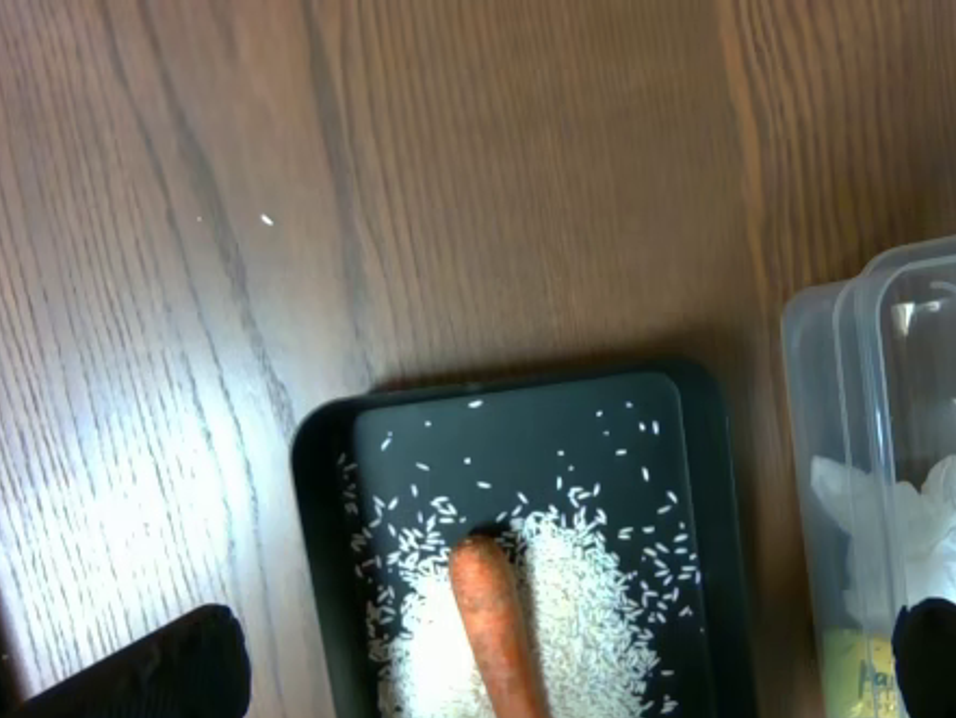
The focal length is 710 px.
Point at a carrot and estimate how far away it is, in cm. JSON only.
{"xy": [482, 578], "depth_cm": 31.8}
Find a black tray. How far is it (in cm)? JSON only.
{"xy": [534, 419], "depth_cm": 33.9}
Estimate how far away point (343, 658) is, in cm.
32.8
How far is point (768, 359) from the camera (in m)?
0.352
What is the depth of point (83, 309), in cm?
31.3
